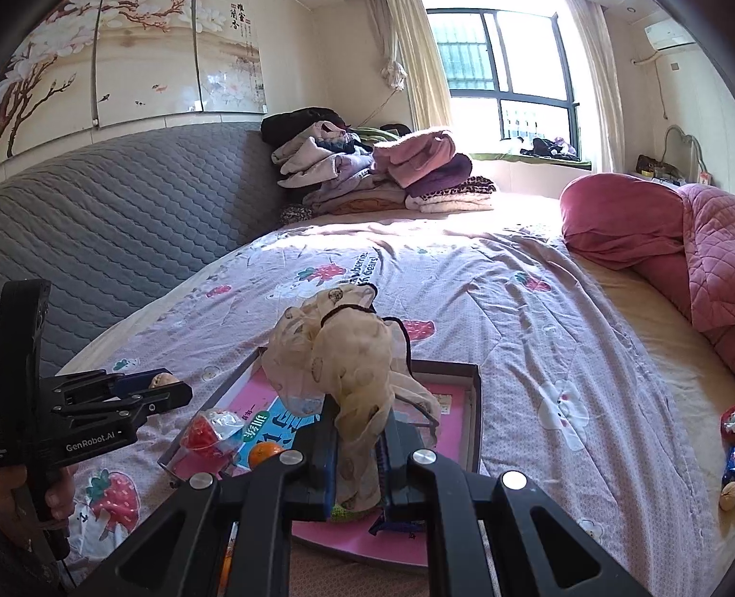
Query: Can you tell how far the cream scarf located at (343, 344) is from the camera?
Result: 10.1 centimetres
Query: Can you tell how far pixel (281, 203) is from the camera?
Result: 136.4 centimetres
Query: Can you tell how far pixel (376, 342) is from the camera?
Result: 10.0 centimetres
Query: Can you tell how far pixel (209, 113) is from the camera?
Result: 114.7 centimetres
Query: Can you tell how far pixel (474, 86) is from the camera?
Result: 249.1 centimetres
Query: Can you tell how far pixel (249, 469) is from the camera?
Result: 24.5 centimetres
